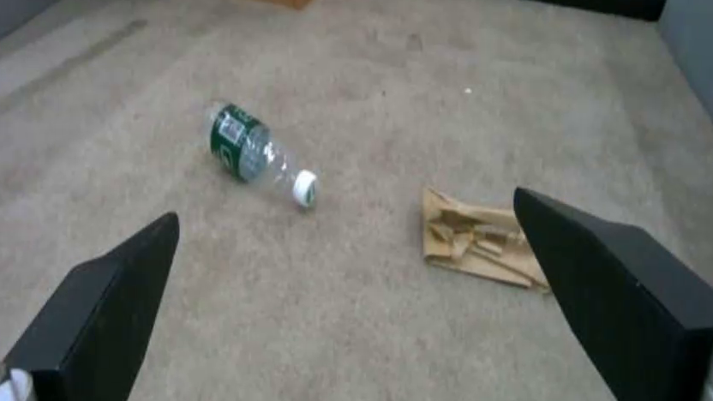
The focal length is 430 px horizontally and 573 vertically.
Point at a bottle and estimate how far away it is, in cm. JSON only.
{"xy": [244, 145], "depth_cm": 52.8}
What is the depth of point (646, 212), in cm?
54.4
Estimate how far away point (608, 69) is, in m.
0.84
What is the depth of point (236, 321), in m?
0.41
